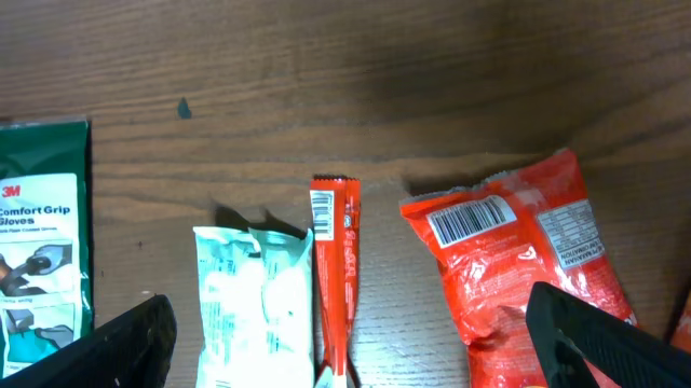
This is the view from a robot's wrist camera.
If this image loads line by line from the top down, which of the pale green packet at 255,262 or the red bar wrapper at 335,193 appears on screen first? the red bar wrapper
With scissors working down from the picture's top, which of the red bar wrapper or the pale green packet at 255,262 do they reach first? the red bar wrapper
